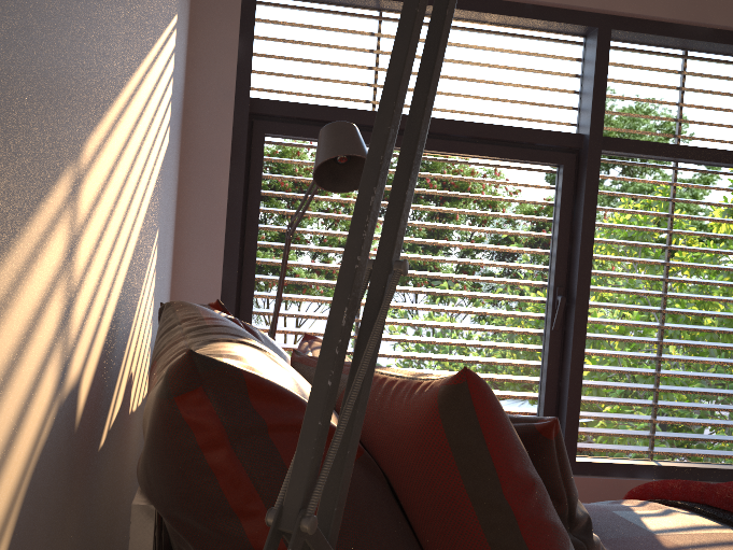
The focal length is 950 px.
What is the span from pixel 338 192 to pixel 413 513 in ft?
5.88

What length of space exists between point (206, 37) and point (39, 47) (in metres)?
3.02

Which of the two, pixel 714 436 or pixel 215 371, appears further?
pixel 714 436

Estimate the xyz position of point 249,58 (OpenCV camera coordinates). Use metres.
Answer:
(-0.46, -0.85, 3.83)

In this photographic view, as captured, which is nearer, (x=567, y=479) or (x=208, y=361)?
(x=208, y=361)

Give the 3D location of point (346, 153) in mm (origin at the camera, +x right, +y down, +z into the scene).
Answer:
(-60, -357, 2842)

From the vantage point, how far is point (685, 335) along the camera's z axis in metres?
4.22

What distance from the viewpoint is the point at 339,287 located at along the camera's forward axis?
470 mm

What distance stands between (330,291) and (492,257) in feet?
2.33

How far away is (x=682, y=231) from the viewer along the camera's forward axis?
4.23 meters

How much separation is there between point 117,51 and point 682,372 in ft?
11.2

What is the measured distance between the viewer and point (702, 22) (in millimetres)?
4082

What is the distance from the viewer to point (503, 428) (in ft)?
4.05

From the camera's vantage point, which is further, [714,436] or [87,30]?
[714,436]

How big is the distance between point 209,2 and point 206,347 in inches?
107

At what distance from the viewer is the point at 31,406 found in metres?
0.90

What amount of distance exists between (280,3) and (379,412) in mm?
2948

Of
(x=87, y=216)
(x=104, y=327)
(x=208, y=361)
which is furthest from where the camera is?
(x=104, y=327)

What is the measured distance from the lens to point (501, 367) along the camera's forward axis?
13.4 feet

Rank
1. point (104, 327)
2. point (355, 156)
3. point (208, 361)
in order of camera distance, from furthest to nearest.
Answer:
point (355, 156)
point (104, 327)
point (208, 361)

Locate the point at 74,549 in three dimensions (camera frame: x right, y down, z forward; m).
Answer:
(-0.40, 0.37, 1.27)

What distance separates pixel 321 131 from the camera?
9.71ft

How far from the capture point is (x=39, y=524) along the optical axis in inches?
38.4
